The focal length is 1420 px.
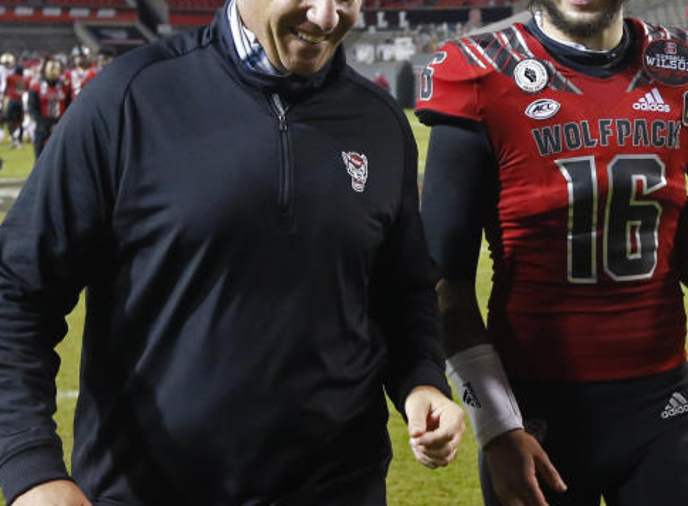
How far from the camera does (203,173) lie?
7.38 ft

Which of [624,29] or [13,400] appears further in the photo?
[624,29]

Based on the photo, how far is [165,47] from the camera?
239cm

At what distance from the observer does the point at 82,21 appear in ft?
178

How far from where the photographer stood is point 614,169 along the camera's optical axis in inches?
109

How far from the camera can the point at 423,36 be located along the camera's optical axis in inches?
2001

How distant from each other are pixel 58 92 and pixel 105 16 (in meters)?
39.1

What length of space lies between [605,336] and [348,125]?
0.75m

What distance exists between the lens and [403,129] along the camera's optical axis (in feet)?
8.30

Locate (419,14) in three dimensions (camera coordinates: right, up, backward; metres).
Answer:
(2.96, 9.32, -55.96)

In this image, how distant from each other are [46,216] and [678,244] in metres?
1.37

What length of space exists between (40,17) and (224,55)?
172 feet

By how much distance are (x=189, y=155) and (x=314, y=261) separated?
26cm

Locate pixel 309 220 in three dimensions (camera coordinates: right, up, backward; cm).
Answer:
(-5, 5, -230)

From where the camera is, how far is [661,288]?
2873mm

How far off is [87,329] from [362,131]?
0.57 m

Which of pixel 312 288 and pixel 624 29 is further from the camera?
pixel 624 29

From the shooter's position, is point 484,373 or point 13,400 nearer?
point 13,400

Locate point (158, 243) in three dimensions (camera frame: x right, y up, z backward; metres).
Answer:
(-0.29, 0.02, -2.27)

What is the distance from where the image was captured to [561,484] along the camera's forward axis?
261 cm

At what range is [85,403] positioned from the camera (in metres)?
2.40
